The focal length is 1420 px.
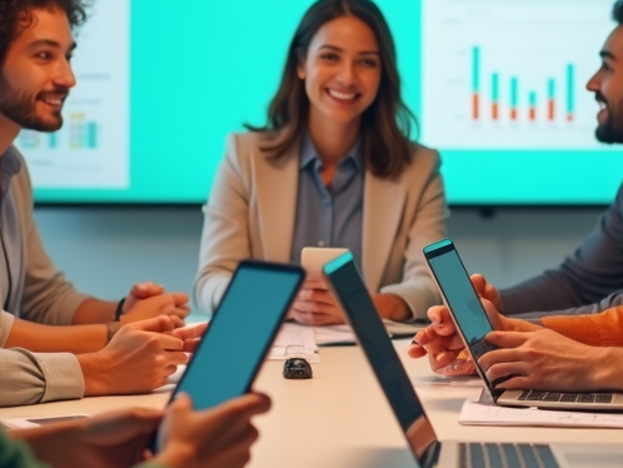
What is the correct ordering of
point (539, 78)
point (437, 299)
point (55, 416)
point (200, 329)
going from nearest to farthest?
point (55, 416), point (200, 329), point (437, 299), point (539, 78)

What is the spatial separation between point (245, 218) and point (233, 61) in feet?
3.60

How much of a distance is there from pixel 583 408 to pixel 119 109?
9.94ft

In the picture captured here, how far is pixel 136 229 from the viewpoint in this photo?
16.4 ft

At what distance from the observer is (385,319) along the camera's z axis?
3427 millimetres

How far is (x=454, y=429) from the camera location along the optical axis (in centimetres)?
207

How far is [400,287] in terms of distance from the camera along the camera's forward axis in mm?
3557

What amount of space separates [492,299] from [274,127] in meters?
1.48

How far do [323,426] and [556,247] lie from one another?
294 cm

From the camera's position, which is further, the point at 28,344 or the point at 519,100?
the point at 519,100

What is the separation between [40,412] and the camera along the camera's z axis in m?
2.21

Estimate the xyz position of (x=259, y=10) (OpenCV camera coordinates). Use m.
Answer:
(-0.18, -0.77, 4.86)

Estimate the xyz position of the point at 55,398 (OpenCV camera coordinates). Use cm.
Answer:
(-41, 26, 231)

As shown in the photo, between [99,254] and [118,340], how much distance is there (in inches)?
105

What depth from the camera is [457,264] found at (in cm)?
236

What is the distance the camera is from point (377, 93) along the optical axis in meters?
4.01

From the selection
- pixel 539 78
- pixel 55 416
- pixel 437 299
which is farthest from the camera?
pixel 539 78

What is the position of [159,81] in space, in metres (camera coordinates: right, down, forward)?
(-0.52, -0.52, 4.90)

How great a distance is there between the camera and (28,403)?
7.50 feet

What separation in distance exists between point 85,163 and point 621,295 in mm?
2255

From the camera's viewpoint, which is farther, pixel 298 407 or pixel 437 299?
pixel 437 299

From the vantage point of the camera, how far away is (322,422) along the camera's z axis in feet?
7.05

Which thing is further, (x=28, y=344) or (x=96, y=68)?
(x=96, y=68)
